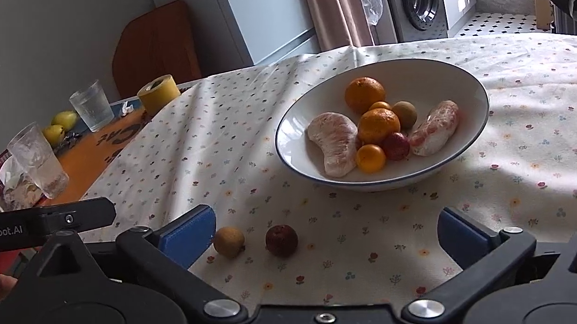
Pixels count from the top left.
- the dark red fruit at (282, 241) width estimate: 2.5 cm.
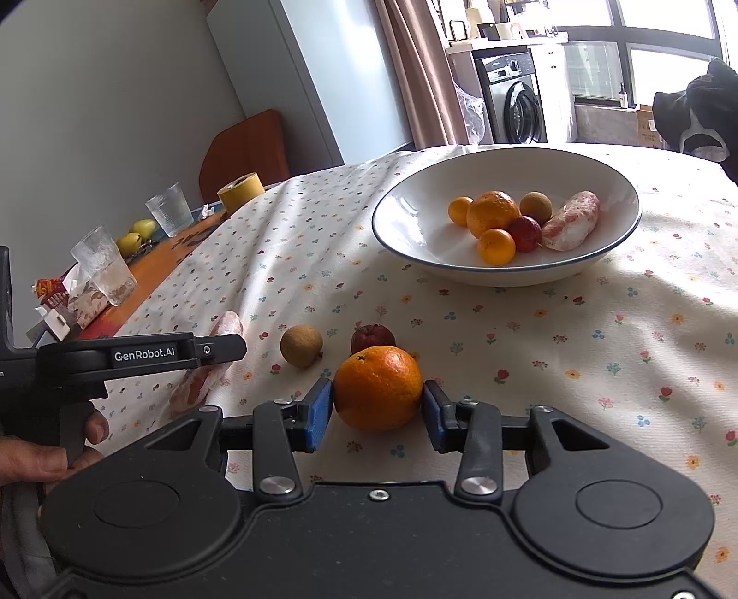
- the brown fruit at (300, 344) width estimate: 2.7 cm.
